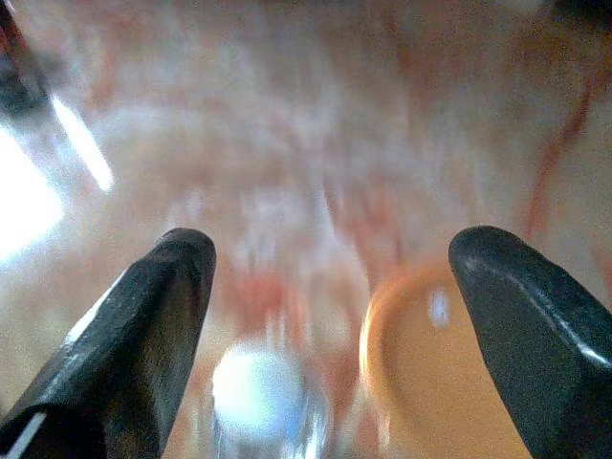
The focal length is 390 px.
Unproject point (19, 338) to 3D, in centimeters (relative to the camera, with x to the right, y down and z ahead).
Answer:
(-20.2, 7.9, 27.5)

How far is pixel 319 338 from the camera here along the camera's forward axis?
280mm

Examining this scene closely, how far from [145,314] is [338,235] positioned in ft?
0.916

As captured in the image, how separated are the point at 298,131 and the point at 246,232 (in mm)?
143

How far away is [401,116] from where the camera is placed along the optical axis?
444mm

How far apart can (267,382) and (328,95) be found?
0.396 meters

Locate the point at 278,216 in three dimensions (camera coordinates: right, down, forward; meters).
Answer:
(-0.025, -0.009, 0.348)

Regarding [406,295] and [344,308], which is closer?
[406,295]

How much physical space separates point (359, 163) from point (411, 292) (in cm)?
18.6

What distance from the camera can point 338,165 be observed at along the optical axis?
1.278 feet

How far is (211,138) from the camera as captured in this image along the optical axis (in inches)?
16.10

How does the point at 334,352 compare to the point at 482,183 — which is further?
the point at 482,183

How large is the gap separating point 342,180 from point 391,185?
0.156 ft

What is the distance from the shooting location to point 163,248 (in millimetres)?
89

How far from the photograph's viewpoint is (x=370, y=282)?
310 millimetres

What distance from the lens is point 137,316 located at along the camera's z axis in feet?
0.207

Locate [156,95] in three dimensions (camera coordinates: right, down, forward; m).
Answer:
(-0.175, -0.154, 0.455)

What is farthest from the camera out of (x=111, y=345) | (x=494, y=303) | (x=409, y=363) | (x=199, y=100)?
(x=199, y=100)

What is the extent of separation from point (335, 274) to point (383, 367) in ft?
0.355

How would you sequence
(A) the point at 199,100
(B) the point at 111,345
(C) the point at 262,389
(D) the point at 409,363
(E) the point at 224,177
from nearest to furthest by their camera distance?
(B) the point at 111,345 < (C) the point at 262,389 < (D) the point at 409,363 < (E) the point at 224,177 < (A) the point at 199,100

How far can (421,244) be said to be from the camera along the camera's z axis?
33.6 centimetres

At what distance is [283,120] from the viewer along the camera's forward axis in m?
0.430

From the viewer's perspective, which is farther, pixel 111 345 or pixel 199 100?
pixel 199 100
